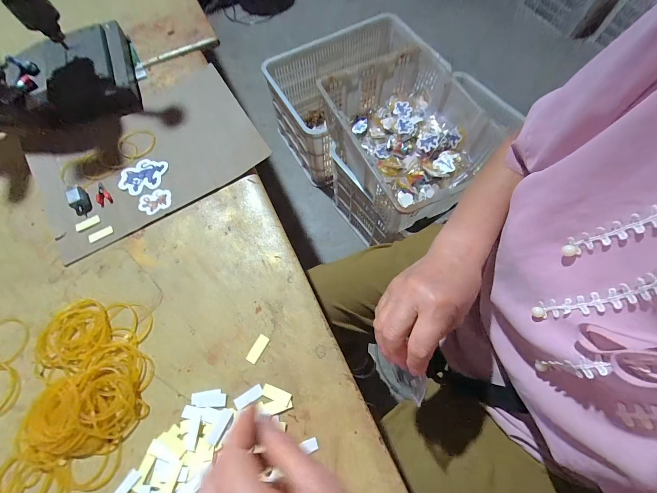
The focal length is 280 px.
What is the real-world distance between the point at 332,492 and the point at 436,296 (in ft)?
0.510

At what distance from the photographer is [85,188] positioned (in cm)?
36.2

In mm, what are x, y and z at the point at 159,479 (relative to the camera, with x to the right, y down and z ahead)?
(-147, 203, 246)

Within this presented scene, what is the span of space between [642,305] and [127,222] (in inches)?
19.48

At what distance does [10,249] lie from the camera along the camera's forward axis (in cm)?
34.0

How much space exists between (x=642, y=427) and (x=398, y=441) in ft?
0.814

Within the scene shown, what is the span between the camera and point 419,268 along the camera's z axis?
281 mm

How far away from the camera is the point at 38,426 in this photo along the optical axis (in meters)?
0.263

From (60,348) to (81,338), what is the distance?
2.1 centimetres

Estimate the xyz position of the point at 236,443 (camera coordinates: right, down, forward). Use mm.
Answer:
(-57, 121, 174)

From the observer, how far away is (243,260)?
1.068 ft

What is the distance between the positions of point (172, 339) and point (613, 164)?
0.412m

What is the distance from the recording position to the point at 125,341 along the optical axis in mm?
294

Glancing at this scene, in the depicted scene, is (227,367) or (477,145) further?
(477,145)

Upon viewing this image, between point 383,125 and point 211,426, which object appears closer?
point 211,426

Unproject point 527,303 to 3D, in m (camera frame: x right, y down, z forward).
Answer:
(0.194, 0.056, 0.275)

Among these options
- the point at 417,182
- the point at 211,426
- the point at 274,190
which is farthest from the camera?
the point at 274,190

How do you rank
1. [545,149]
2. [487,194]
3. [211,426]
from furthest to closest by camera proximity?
[487,194] → [545,149] → [211,426]

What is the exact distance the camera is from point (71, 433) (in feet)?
0.835

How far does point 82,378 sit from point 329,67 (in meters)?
1.373

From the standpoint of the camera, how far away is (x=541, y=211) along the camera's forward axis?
254mm

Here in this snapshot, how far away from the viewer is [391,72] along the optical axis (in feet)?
3.038
